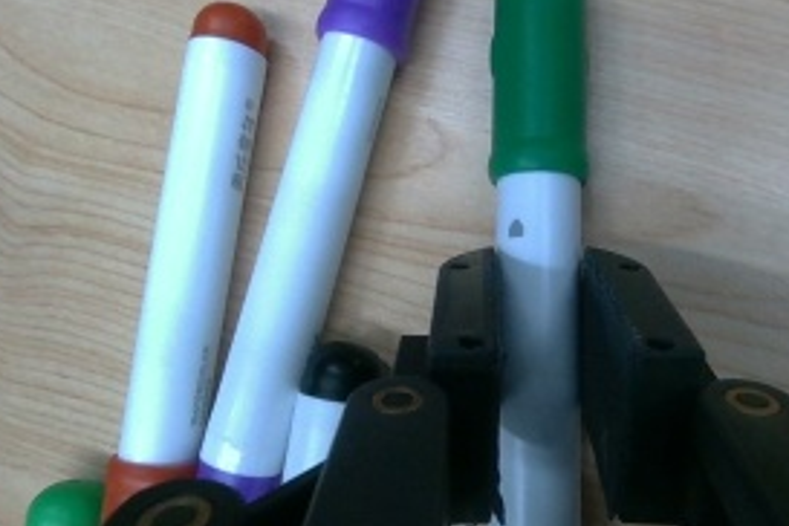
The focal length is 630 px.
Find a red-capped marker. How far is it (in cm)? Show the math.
Location: (189, 221)
Edges: (149, 257), (228, 272)
Size in the image = √((228 - 149)² + (272 - 257)²) = 80 px
Physical size ≈ 1.5 cm
Distance = focal length × physical size / size in the image = 630 × 1.5 / 80 = 11.8 cm
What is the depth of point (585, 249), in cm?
9.7
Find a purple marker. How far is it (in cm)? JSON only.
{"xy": [310, 221], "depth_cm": 11.3}
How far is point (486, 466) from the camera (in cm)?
7.8
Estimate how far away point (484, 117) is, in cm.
12.2
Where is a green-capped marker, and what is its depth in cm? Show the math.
Location: (536, 105)
Edges: (492, 56), (585, 56)
Size in the image = 585 - 492 = 93 px
Physical size ≈ 1.4 cm
Distance = focal length × physical size / size in the image = 630 × 1.4 / 93 = 9.5 cm
